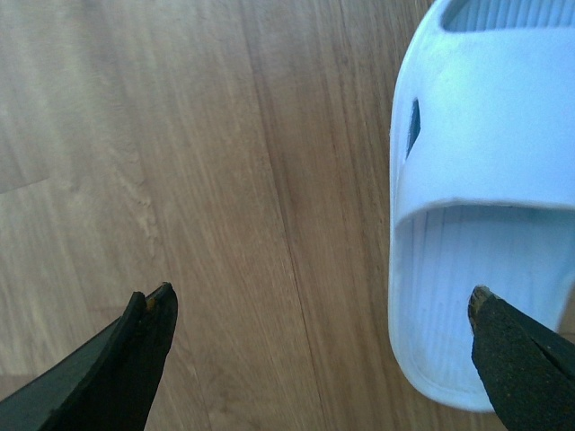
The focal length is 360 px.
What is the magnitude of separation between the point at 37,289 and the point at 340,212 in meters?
0.317

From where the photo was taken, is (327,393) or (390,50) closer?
(390,50)

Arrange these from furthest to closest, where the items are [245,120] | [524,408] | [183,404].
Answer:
[183,404]
[245,120]
[524,408]

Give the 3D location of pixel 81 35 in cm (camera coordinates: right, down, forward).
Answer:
(-16.0, -14.3, 27.5)

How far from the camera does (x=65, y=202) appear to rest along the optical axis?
31.5 cm

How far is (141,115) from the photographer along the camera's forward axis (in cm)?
26.8

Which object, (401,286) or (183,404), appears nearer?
(401,286)

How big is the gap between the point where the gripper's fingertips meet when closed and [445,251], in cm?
13.6

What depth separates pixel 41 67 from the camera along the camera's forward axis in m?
0.296

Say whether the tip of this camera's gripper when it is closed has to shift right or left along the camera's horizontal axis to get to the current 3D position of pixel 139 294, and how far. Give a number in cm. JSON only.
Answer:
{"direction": "left", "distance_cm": 4.4}

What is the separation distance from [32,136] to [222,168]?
7.61 inches

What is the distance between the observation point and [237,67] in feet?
0.773

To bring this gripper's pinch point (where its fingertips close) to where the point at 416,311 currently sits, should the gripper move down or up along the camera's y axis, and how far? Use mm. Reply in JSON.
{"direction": "down", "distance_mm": 34}

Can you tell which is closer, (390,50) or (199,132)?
(390,50)

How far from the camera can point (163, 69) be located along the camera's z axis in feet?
0.835

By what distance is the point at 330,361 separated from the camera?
0.252m

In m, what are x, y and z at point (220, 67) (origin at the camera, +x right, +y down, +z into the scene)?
(-0.045, -0.102, 0.239)

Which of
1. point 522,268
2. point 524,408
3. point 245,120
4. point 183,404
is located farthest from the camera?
point 183,404

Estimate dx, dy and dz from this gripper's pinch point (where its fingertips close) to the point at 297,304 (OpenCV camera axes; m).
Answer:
(-0.002, 0.038, 0.150)

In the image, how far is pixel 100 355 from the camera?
6.9 centimetres

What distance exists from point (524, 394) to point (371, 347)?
17.0 cm

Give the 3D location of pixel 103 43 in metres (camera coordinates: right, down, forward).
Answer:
(-0.139, -0.134, 0.269)

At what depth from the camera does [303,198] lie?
0.236m

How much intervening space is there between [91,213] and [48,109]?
94 millimetres

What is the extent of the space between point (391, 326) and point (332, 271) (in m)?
0.049

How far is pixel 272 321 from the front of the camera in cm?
26.2

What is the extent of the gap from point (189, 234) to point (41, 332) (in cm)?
22.4
